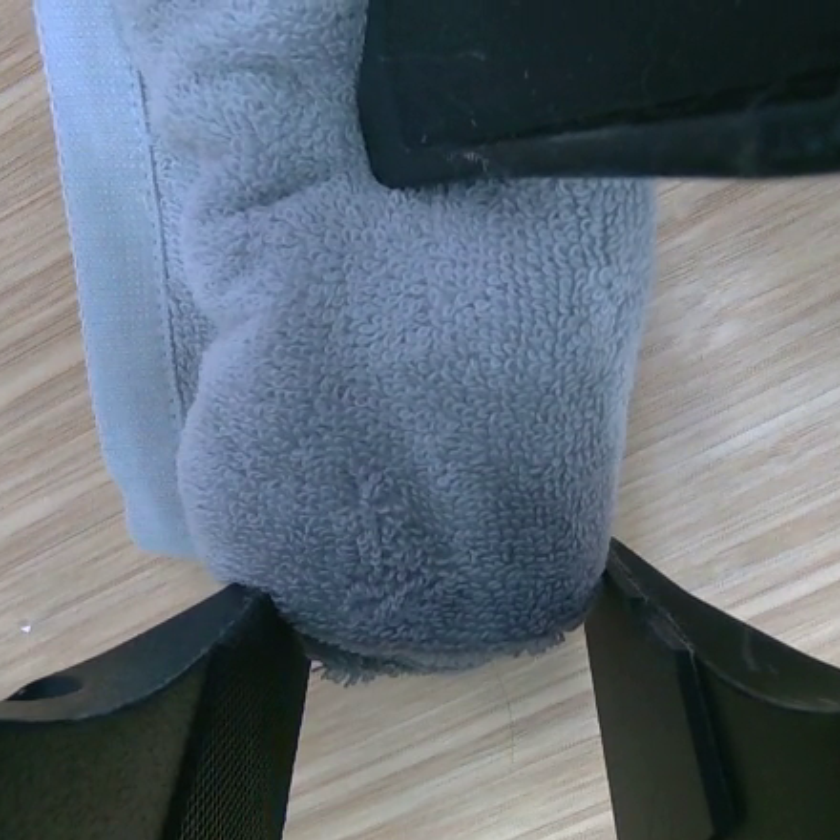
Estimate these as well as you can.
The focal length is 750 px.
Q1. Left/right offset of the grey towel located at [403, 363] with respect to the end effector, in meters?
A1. left by 0.006

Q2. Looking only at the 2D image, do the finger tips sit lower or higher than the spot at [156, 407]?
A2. lower

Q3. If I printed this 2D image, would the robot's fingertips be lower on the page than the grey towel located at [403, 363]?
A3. yes

